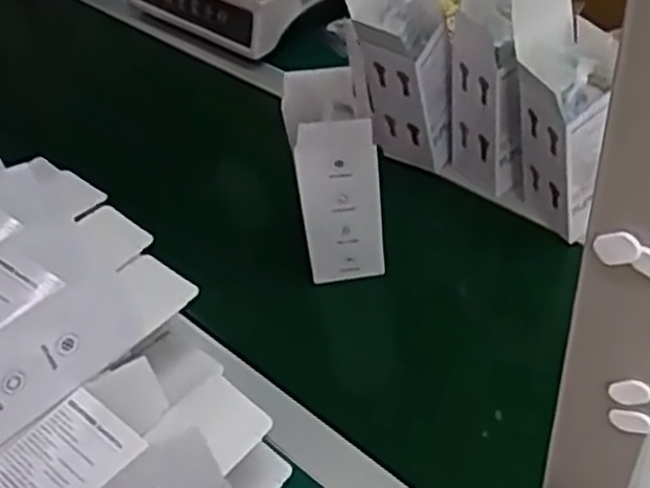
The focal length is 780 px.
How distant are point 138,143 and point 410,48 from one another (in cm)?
39.0

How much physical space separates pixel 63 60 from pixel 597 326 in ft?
5.825

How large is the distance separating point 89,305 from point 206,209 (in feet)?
1.788

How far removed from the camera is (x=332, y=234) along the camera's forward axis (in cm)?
71.6

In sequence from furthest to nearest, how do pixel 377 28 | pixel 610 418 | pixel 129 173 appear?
1. pixel 129 173
2. pixel 377 28
3. pixel 610 418

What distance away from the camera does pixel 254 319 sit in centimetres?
118.1

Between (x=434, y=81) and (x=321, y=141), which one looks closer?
(x=321, y=141)

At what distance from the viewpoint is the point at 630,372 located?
27.3 centimetres

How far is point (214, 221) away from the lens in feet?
3.564

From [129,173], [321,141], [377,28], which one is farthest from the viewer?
[129,173]

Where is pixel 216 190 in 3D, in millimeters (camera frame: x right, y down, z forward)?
(-147, -73, 1063)

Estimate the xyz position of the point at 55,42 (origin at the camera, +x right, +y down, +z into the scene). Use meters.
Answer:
(-0.611, -0.458, 1.802)

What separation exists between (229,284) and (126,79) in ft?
1.101

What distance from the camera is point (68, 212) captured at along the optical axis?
24.63 inches

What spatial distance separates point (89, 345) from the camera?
527 mm

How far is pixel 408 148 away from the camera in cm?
82.8

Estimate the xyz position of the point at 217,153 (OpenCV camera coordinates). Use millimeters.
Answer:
(-142, -120, 1037)

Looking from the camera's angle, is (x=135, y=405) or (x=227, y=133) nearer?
(x=135, y=405)

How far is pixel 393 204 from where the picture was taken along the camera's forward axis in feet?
2.616

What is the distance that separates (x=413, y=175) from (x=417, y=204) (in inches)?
1.22

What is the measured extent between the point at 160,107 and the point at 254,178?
177 mm

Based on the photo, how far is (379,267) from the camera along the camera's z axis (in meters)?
0.754

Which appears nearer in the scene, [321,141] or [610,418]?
[610,418]
